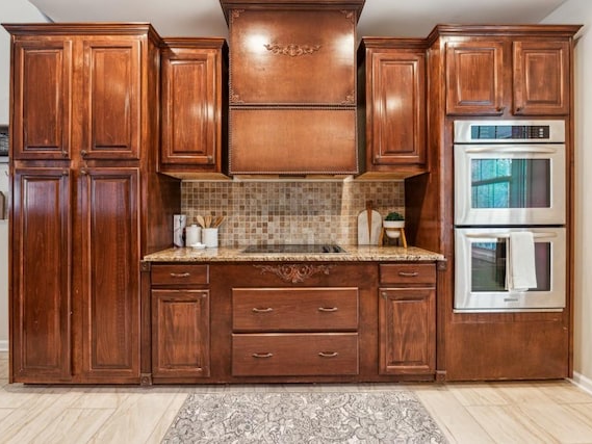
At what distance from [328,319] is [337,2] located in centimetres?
214

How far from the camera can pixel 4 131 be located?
2958 mm

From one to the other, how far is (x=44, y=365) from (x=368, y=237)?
250 centimetres

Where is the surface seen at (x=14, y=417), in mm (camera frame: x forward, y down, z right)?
(2138, 1120, -1614)

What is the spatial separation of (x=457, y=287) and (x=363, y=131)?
143 centimetres

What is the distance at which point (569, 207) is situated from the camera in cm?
251

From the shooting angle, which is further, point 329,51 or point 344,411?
point 329,51

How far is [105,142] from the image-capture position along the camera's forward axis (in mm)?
2426

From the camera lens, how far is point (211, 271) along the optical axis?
2.44 meters

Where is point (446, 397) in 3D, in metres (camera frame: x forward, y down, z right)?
(2.35, 1.11, 0.95)

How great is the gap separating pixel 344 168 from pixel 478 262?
109 cm

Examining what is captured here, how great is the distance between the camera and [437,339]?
2.48 meters

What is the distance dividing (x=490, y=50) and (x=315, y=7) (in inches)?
47.5

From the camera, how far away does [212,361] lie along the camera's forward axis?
2.45 m

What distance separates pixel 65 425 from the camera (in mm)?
2063

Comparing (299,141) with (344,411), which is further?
(299,141)

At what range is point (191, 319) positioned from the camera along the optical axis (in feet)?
7.97

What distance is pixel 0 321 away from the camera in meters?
3.09

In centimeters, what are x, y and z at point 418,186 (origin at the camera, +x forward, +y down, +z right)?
(286, -27, 94)

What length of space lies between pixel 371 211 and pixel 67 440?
251cm
